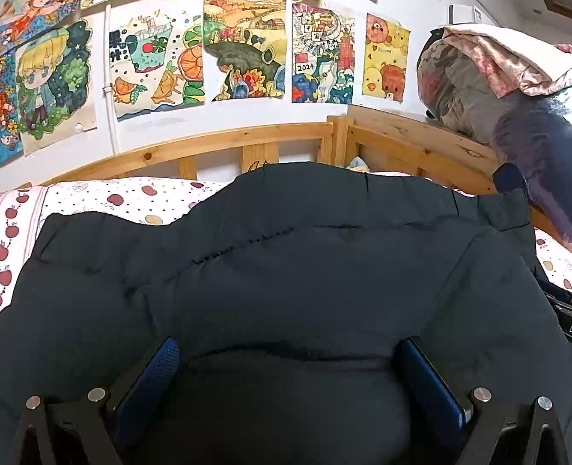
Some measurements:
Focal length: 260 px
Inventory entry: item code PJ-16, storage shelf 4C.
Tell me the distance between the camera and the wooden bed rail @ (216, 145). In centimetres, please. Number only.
70
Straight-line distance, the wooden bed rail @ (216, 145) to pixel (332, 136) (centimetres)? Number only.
39
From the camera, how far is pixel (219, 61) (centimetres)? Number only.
63
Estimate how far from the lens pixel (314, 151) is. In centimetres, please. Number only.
90
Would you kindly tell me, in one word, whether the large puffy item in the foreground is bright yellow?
No
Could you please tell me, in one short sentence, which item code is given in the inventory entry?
The item code is PJ-16.
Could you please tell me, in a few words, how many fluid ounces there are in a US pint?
16 US fluid ounces
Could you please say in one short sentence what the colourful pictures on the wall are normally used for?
They are normally used to decorate a room.
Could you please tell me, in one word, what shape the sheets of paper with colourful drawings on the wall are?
Rectangular
